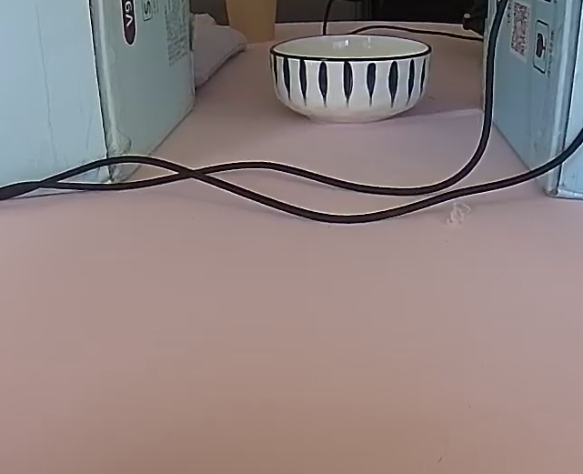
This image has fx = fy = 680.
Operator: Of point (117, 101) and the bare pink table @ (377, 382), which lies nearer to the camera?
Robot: the bare pink table @ (377, 382)
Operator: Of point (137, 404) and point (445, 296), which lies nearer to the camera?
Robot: point (137, 404)
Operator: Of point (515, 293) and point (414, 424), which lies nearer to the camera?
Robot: point (414, 424)
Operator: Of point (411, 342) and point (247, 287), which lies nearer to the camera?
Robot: point (411, 342)
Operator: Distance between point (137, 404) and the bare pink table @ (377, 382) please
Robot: approx. 0.074 metres
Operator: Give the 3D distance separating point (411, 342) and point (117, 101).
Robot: approx. 0.222 metres
